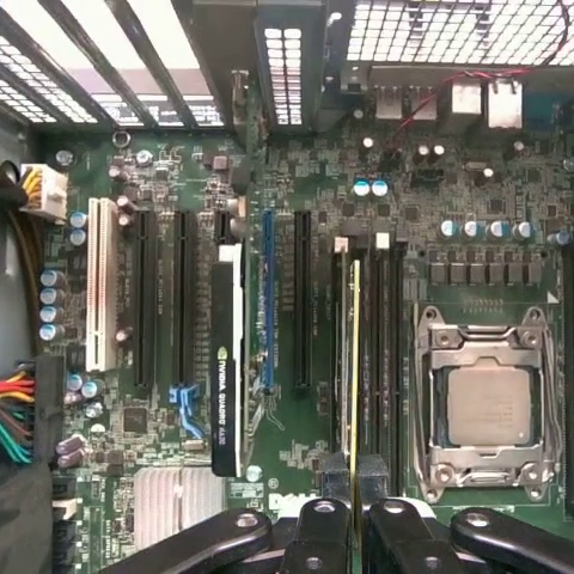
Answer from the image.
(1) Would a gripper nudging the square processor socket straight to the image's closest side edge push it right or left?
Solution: right
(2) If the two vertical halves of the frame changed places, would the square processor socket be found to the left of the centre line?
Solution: yes
